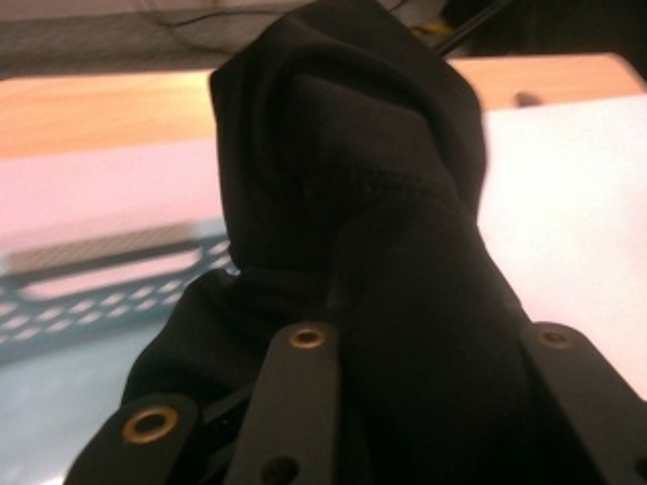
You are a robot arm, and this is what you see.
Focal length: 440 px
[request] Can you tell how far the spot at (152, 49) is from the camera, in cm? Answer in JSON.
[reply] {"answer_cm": 139.1}
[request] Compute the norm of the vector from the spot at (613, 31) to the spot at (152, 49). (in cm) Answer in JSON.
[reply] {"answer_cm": 128.3}
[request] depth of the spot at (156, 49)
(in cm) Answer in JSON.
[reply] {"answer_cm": 139.5}
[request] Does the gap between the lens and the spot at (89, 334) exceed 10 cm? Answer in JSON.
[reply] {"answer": true}
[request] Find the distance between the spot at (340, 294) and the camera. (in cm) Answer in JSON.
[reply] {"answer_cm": 8.7}
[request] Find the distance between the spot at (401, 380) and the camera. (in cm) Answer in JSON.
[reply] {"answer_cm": 6.9}
